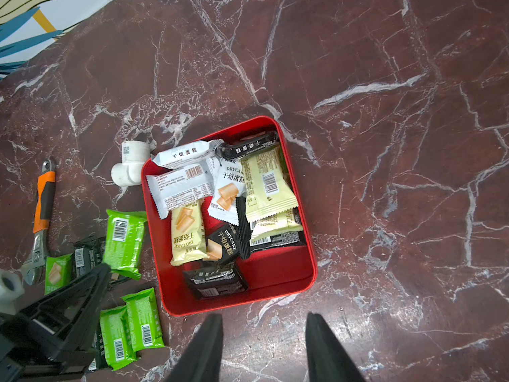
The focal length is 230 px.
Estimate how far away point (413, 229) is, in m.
0.262
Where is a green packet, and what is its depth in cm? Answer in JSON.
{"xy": [143, 320], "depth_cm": 32.5}
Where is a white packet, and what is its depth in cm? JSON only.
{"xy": [229, 185], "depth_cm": 28.4}
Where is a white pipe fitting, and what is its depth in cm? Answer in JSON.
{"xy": [137, 153], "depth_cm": 32.7}
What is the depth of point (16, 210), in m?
0.427
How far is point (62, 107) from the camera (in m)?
0.415
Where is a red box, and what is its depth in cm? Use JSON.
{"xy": [278, 271], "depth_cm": 29.2}
